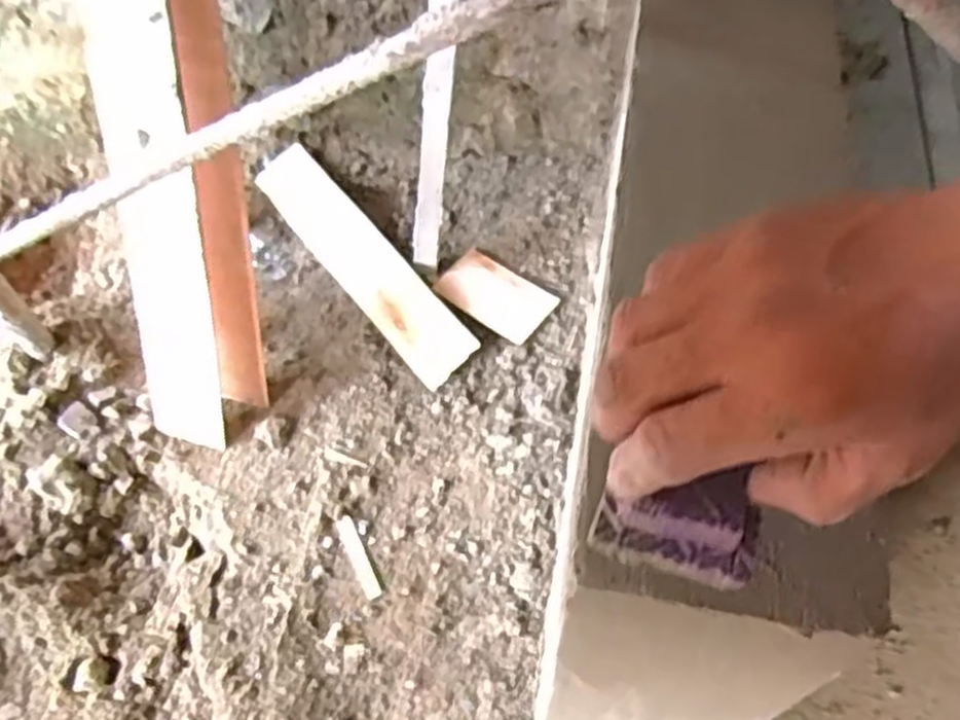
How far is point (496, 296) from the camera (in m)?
1.265
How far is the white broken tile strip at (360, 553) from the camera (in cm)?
107.0
